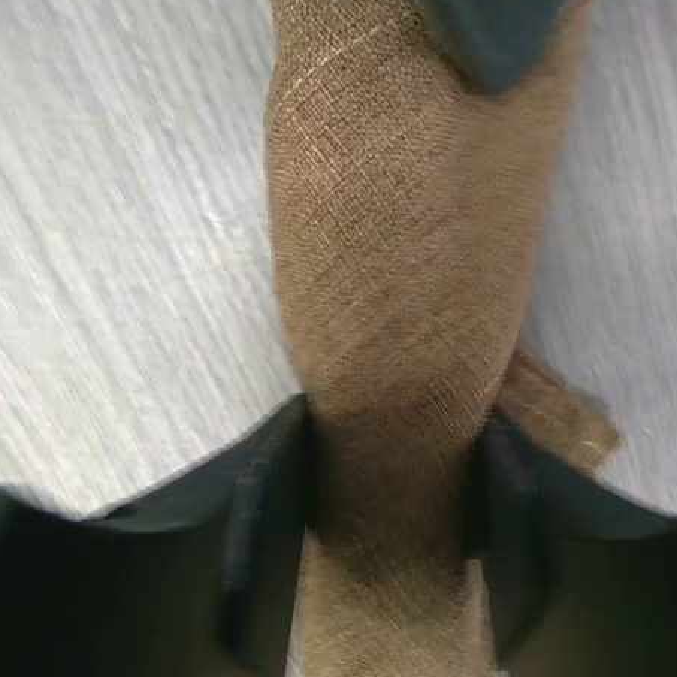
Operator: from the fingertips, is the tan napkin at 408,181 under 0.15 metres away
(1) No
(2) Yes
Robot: 2
